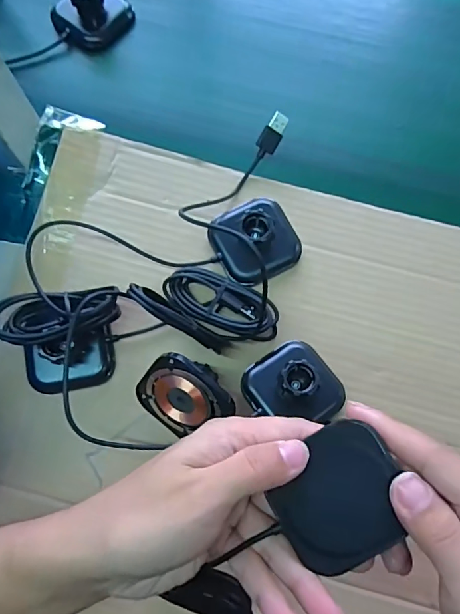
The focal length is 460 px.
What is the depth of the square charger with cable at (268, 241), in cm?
33.3
